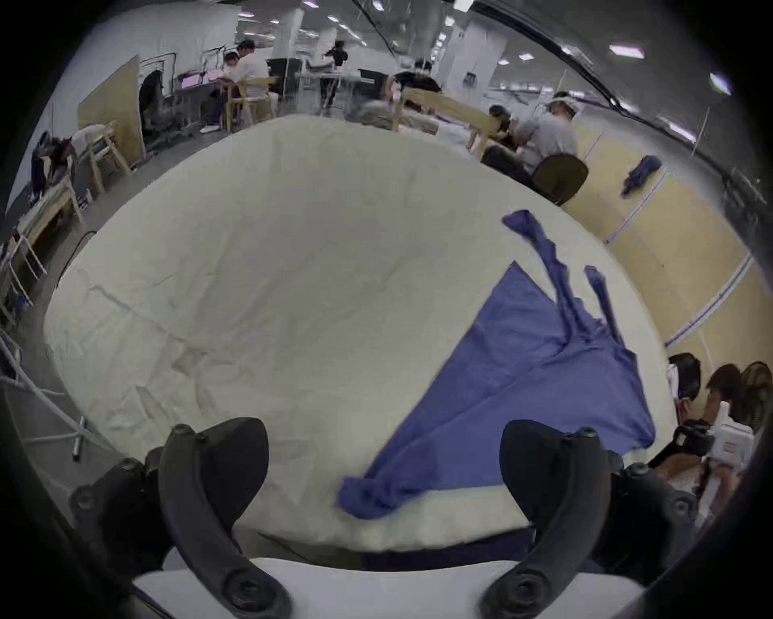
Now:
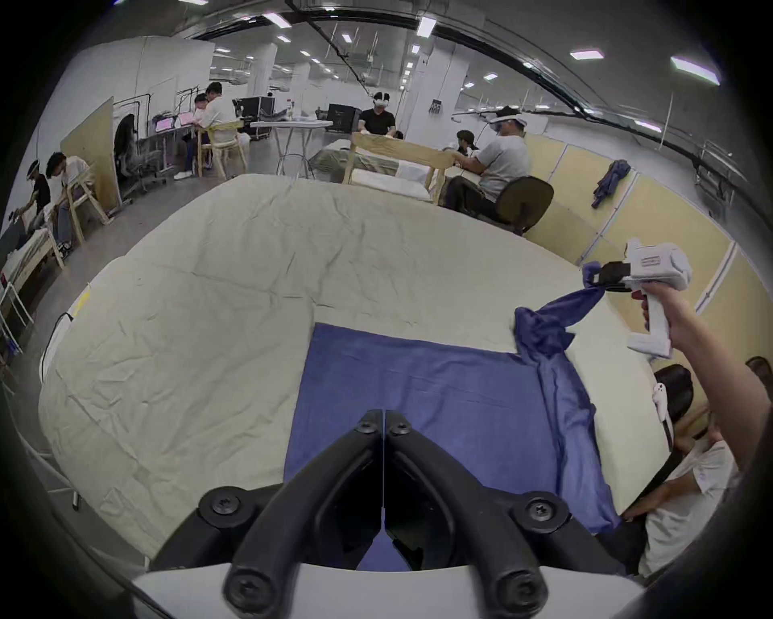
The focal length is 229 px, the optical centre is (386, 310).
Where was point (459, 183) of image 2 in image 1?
[497, 152]
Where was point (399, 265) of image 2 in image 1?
[470, 198]
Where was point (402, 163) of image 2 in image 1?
[441, 127]
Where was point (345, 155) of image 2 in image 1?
[385, 112]
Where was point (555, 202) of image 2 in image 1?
[588, 184]
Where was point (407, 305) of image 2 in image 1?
[485, 227]
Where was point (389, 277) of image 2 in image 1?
[465, 204]
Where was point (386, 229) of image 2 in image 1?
[450, 170]
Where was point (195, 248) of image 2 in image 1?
[266, 157]
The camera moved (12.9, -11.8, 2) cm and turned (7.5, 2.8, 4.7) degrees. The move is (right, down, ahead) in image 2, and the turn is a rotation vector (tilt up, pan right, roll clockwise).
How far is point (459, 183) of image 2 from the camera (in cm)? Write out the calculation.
Match in image 1: (497, 152)
Lens distortion: too large to triangulate
Depth ~ 153.1 cm
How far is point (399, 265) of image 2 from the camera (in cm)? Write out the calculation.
Match in image 1: (470, 198)
Lens distortion: too large to triangulate
Depth ~ 51.0 cm
